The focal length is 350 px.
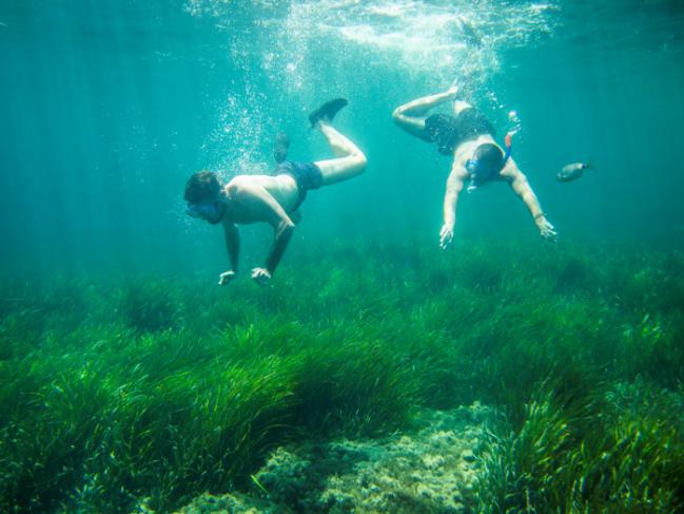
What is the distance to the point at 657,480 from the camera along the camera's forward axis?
97.3 inches

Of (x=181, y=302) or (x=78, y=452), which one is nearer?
(x=78, y=452)

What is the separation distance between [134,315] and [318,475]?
6.73m

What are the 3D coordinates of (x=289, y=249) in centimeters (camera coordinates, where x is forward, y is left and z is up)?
(1788, 268, 37)

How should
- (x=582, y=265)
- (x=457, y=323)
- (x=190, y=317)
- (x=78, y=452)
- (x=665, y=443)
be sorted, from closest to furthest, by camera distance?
(x=665, y=443) → (x=78, y=452) → (x=457, y=323) → (x=190, y=317) → (x=582, y=265)

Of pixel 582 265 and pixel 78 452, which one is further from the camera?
pixel 582 265

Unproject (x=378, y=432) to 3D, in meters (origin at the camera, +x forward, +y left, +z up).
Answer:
(3.73, -0.39, -1.86)

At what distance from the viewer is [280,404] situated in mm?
3454

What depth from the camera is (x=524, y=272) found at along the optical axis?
10172 millimetres

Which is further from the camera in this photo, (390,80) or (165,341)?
(390,80)

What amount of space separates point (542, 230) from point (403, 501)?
14.8 ft

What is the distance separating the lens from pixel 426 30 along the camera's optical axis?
22385mm

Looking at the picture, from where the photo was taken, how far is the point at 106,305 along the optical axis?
29.7 ft

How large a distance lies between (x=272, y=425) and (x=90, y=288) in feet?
36.2

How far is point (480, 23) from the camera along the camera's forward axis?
20990 mm

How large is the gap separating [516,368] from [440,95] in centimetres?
742

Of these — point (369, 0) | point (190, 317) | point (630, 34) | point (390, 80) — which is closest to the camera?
point (190, 317)

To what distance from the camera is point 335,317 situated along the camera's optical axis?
697 centimetres

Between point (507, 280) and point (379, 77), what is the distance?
3586 centimetres

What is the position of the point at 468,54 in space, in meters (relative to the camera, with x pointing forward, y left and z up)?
(29.21, -10.53, 16.84)

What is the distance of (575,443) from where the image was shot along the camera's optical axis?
299 cm

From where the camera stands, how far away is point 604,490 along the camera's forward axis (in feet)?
8.22

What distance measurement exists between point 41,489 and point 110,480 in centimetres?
56
